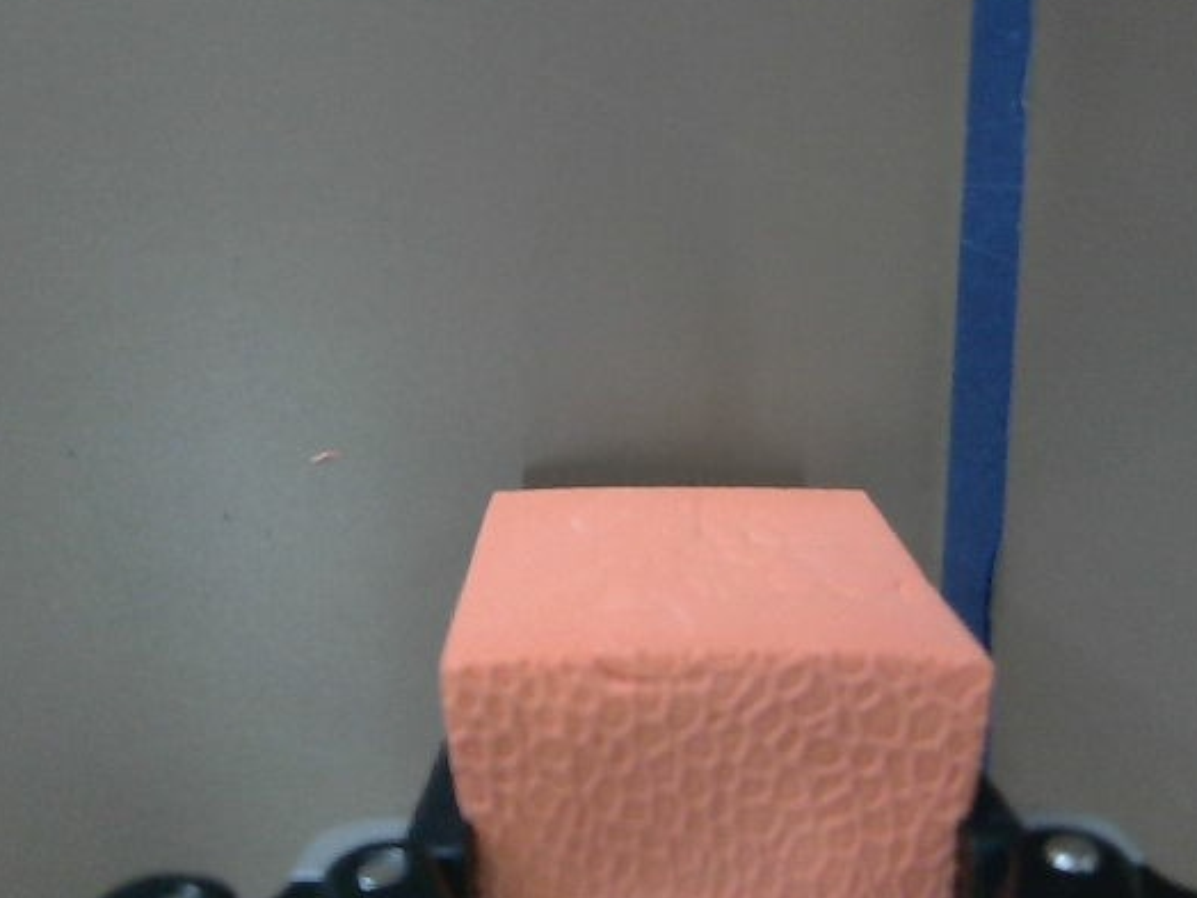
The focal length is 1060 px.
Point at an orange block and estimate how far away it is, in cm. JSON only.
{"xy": [716, 698], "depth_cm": 12.4}
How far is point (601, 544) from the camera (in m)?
0.154
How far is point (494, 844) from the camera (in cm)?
12.8
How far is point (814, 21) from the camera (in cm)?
17.2
